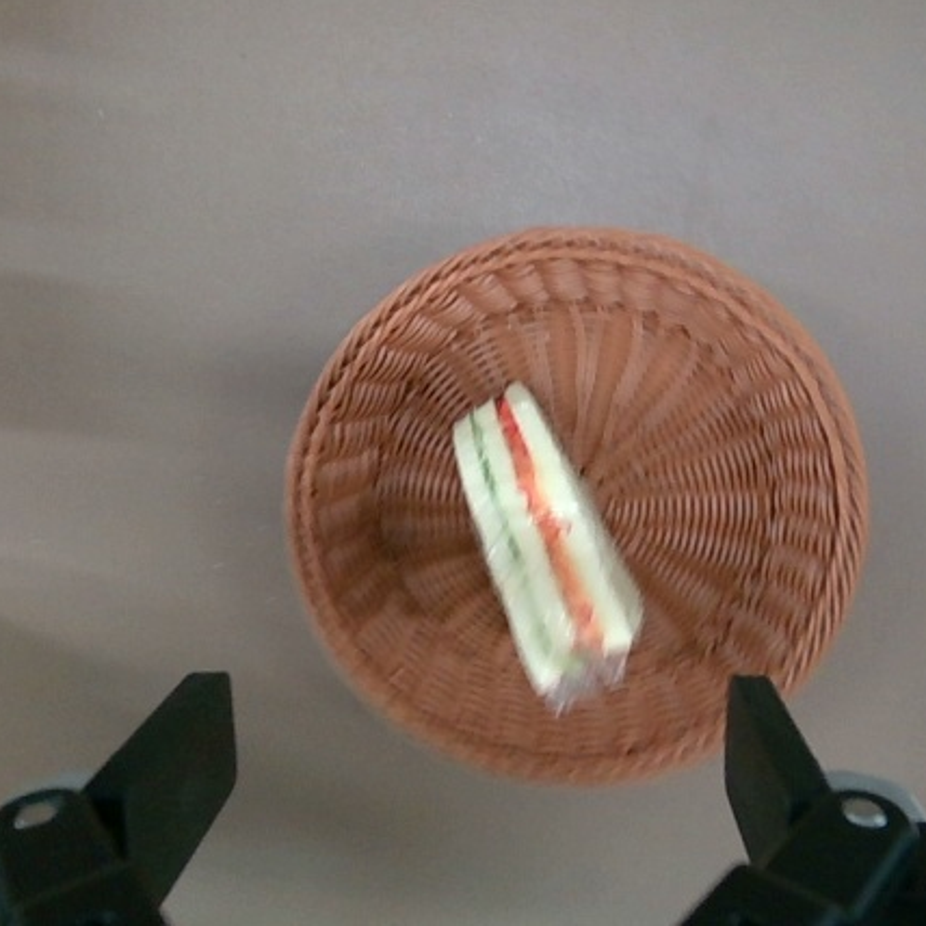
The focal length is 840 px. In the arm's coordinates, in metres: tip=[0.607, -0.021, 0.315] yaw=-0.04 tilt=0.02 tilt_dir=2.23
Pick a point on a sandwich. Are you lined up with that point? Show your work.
Sandwich: pixel (544, 537)
Spot straight below the gripper: (526, 447)
Gap right in the image ≈ 0.008 m
Gap up in the image ≈ -0.036 m
Image right, in the arm's axes = (cos(yaw), sin(yaw)) = (cos(-0.04), sin(-0.04)) = (0.999, -0.040)
Image up, in the arm's axes = (-sin(yaw), cos(yaw)) = (0.040, 0.999)
Move = gap right · image right + gap up · image up = 0.008 · (0.999, -0.040) + (-0.036) · (0.040, 0.999) = (0.007, -0.036) m
New position = tip + move = (0.607, -0.021) + (0.007, -0.036) = (0.614, -0.057) m
Length of the move = √(0.007² + (-0.036)²) = 0.037 m
Lined up (within 0.02 m)? 0.037 ≥ 0.02, so no
